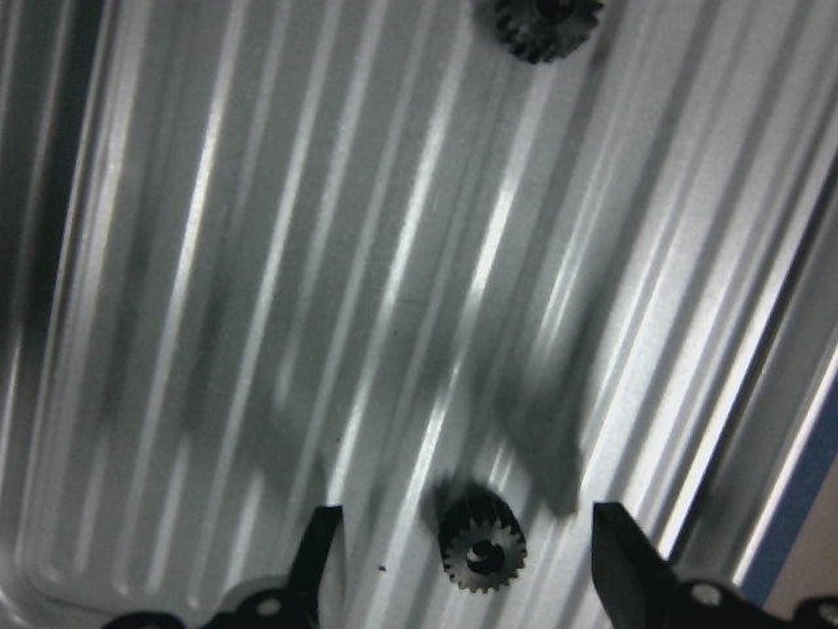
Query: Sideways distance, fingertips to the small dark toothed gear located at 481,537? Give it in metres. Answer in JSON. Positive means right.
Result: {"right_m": 0.003}
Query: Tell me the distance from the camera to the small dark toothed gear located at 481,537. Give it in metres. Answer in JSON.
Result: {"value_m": 0.152}
